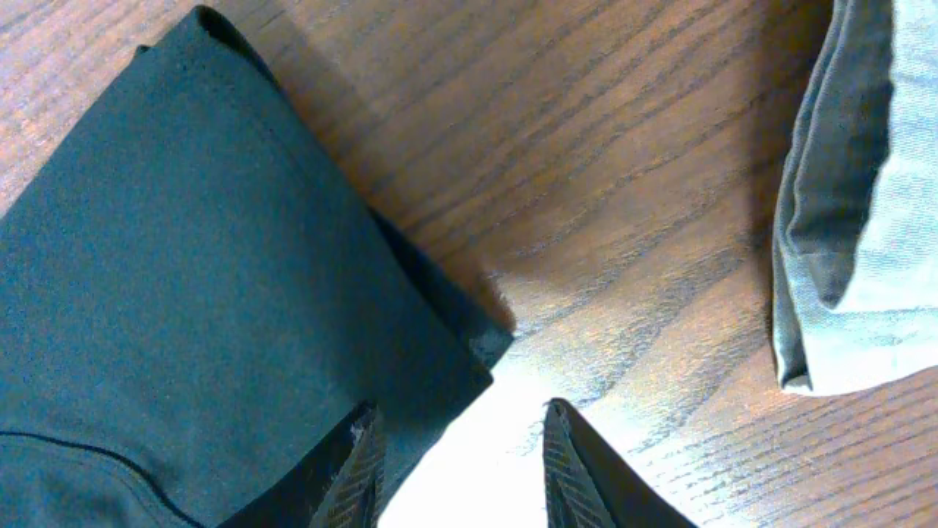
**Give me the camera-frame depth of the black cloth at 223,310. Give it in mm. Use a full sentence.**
The camera is separated from the black cloth at 223,310 by 139 mm.

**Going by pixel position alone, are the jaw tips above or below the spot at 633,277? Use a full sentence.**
In the 2D image, the jaw tips are below the spot at 633,277.

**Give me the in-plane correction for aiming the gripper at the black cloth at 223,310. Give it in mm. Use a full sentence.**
To face the black cloth at 223,310 head-on, the hand should translate 71 mm to the left and 1 mm up.

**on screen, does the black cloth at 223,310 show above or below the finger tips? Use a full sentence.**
In the photo, the black cloth at 223,310 is above the finger tips.

